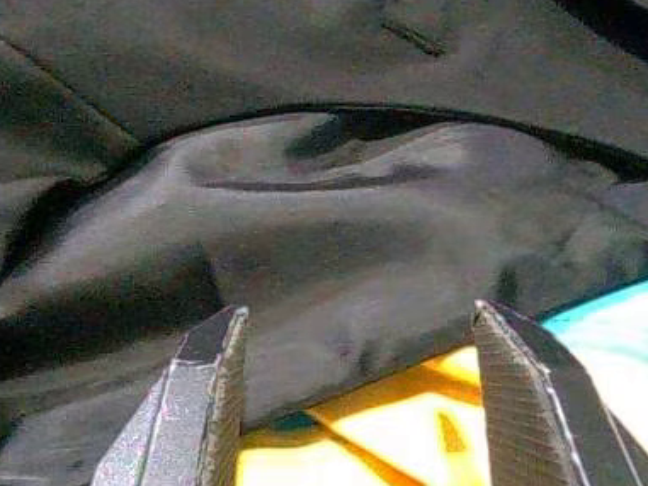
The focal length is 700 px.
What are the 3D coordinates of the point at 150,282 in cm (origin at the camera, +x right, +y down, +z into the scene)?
(-3.8, 0.9, 15.0)

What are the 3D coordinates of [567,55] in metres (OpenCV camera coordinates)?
(0.069, -0.053, 0.201)

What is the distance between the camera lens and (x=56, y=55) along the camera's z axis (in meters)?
0.166

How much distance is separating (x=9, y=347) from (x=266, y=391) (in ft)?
0.189

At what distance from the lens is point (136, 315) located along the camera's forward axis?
0.491ft

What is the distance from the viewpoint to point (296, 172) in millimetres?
168

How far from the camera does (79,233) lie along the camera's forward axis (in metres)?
0.154

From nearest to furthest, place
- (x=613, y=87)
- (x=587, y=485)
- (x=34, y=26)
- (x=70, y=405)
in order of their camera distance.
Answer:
(x=587, y=485), (x=70, y=405), (x=34, y=26), (x=613, y=87)

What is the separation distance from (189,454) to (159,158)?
0.106 m

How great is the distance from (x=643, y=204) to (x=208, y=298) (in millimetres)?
109

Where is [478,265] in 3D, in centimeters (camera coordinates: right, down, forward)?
(3.3, 0.5, 15.2)

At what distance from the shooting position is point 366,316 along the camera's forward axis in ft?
0.477

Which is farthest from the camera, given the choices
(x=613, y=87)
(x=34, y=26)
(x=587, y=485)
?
(x=613, y=87)

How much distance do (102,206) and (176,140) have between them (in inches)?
1.02

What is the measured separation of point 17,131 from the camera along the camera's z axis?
16.3 cm

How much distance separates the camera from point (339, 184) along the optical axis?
16.2cm

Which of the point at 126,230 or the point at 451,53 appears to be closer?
the point at 126,230

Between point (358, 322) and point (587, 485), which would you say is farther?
point (358, 322)

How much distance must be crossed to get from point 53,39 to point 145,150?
0.116 feet

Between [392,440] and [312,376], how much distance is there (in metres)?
0.020

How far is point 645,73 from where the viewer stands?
20.2 cm

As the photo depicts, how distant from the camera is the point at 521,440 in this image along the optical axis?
86mm
